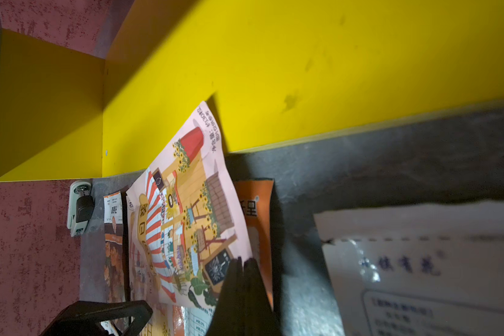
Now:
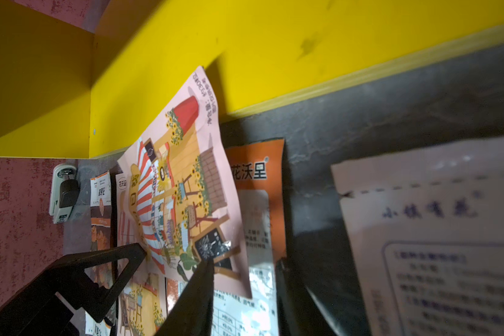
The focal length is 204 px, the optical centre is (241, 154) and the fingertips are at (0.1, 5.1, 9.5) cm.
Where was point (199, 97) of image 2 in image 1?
[203, 128]
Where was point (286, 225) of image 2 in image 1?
[274, 263]
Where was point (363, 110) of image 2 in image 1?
[343, 160]
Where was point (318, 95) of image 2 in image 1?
[303, 142]
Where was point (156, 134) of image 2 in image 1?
[164, 164]
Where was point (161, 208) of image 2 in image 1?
[170, 234]
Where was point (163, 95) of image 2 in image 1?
[168, 128]
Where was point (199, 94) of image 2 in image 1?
[203, 125]
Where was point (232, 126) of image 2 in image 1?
[230, 161]
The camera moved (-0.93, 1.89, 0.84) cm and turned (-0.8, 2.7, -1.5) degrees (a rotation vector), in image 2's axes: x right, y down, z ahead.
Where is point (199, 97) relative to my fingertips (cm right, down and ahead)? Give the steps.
In image 1: (203, 128)
Lens distortion: small, but non-square pixels can throw off triangulation
Estimated depth ~ 12.1 cm
Right of the camera ~ -2.5 cm
Down from the camera ~ -3.1 cm
Offset = (right, down, depth) - fingertips = (-2.5, -3.1, 12.1) - (0.1, 5.1, 9.5) = (-2.6, -8.2, 2.6) cm
Between the fingers? no
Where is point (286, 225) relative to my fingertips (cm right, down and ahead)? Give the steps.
In image 1: (274, 263)
Lens distortion: small, but non-square pixels can throw off triangulation
Estimated depth ~ 10.0 cm
Right of the camera ~ 2.2 cm
Down from the camera ~ 3.2 cm
Offset = (right, down, depth) - fingertips = (2.2, 3.2, 10.0) - (0.1, 5.1, 9.5) = (2.1, -1.9, 0.5) cm
Between the fingers? maybe
